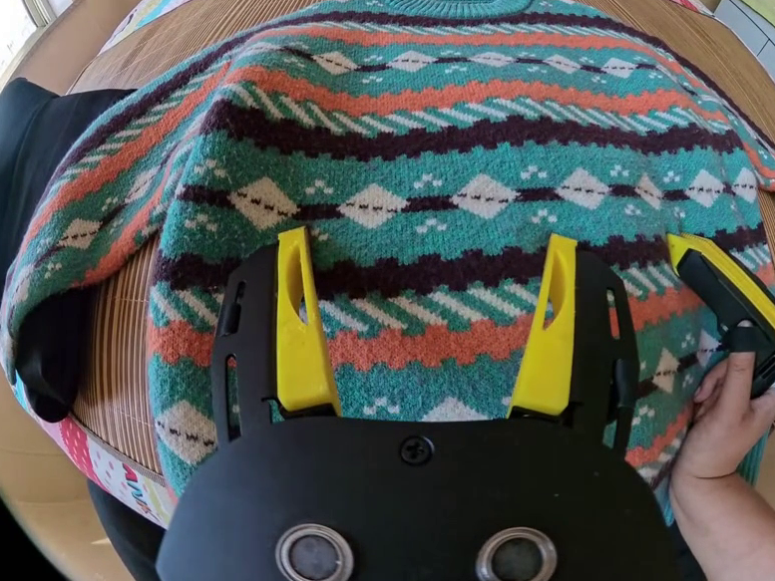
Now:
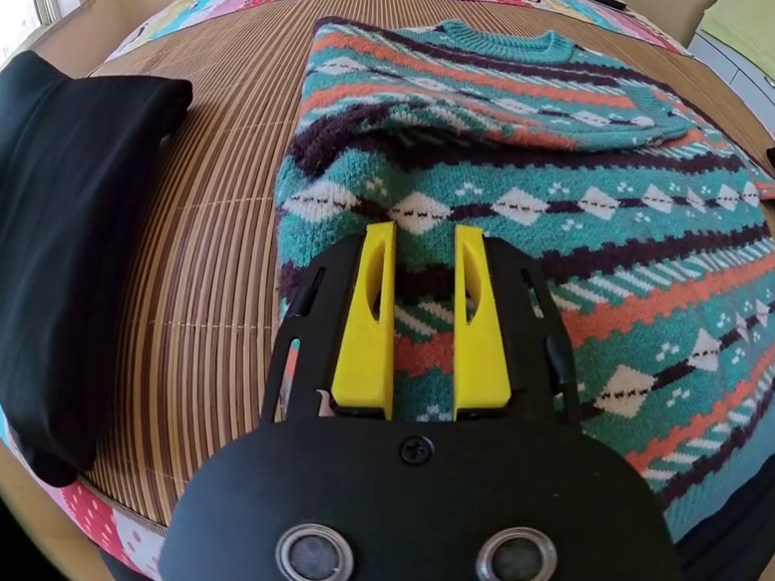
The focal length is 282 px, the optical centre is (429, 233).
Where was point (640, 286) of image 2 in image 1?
[502, 310]
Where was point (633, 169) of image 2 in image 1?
[557, 148]
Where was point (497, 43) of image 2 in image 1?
out of view
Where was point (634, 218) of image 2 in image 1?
[530, 216]
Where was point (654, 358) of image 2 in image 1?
[497, 402]
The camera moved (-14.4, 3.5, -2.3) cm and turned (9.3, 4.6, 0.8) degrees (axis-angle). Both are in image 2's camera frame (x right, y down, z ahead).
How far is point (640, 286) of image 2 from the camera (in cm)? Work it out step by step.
Same point in image 1: (502, 310)
Lens distortion: too large to triangulate
Depth by eye ≈ 19.9 cm
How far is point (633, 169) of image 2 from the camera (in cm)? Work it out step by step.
Same point in image 1: (557, 148)
Lens distortion: too large to triangulate
Depth by eye ≈ 27.7 cm
